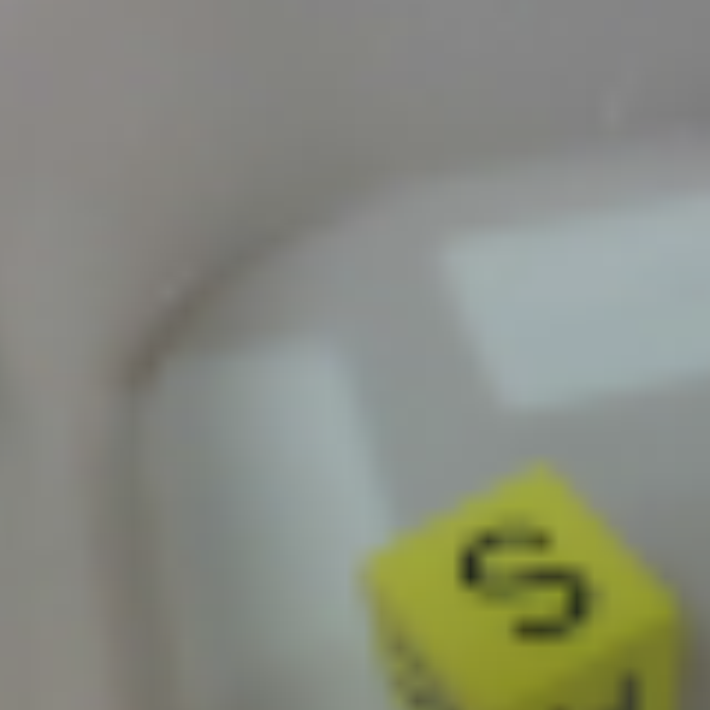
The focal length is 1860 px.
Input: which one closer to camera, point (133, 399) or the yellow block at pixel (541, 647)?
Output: the yellow block at pixel (541, 647)
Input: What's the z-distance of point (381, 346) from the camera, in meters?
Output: 0.358 meters
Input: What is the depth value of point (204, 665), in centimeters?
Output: 30.9 centimeters
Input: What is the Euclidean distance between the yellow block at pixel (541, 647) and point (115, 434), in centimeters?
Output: 11.2 centimeters
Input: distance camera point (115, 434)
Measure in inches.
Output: 13.6 inches
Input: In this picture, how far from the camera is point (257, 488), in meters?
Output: 0.335 meters
